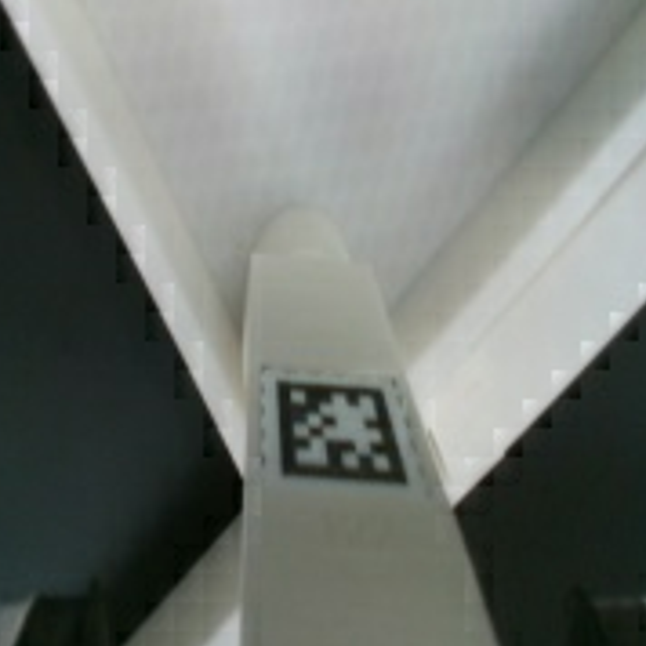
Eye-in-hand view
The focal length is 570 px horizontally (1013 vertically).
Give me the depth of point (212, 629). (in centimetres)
17 cm
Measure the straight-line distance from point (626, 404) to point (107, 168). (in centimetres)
17 cm
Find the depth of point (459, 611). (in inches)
3 in
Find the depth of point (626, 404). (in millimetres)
199 mm
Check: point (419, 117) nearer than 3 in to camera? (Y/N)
N
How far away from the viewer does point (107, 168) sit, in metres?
0.14 m
